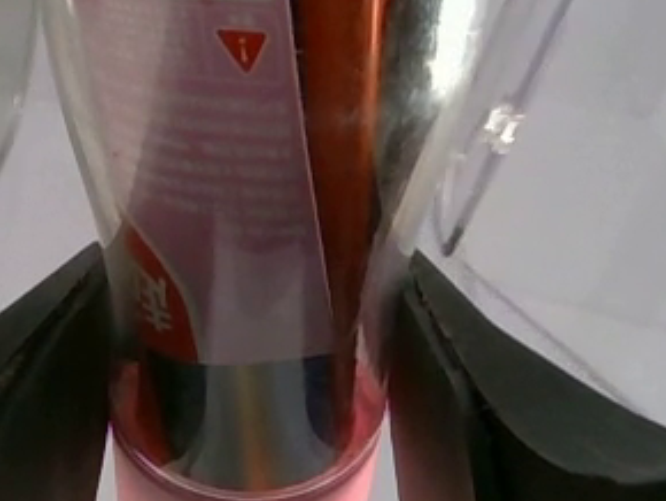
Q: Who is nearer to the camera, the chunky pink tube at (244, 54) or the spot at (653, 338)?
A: chunky pink tube at (244, 54)
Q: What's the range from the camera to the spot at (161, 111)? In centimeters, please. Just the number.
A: 9
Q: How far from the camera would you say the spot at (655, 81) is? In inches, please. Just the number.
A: 12
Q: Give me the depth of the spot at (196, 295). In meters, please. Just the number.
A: 0.10
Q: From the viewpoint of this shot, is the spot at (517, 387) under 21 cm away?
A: Yes
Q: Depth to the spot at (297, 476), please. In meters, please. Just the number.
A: 0.12
